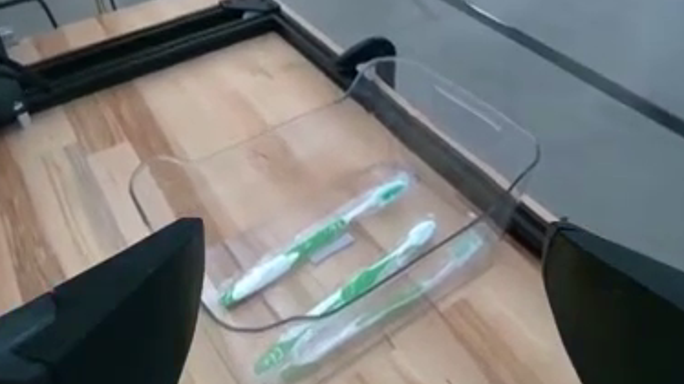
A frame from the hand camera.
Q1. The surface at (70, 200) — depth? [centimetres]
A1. 53.4 centimetres

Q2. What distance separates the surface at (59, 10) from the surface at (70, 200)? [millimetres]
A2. 2436 millimetres

